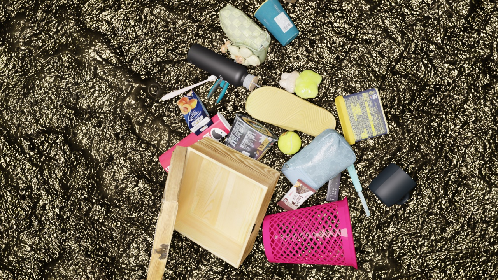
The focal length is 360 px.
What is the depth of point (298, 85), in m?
0.983
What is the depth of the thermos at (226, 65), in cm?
101.0
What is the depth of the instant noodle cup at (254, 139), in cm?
99.1
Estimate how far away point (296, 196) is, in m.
0.976
